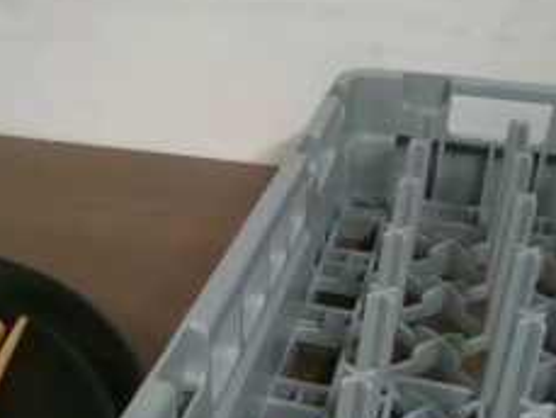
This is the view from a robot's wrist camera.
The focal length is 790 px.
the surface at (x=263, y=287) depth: 33 centimetres
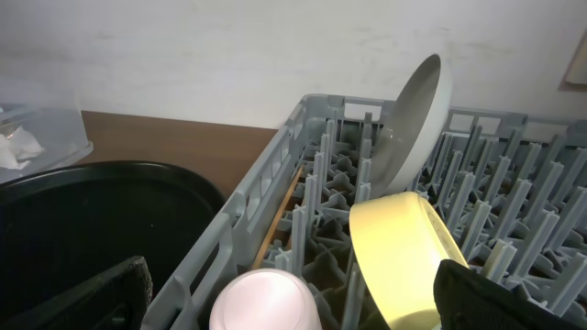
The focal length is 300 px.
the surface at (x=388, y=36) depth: 53 centimetres
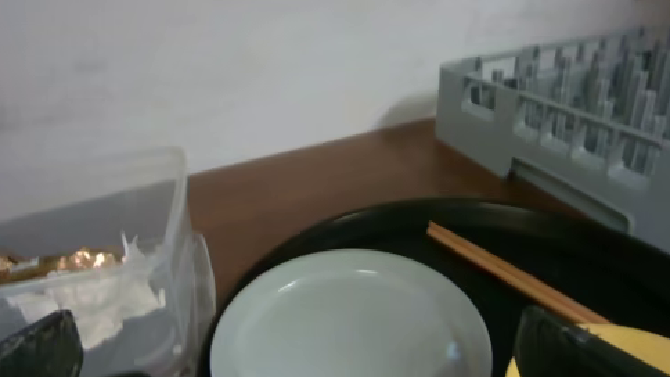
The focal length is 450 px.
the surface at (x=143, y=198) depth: 42 centimetres
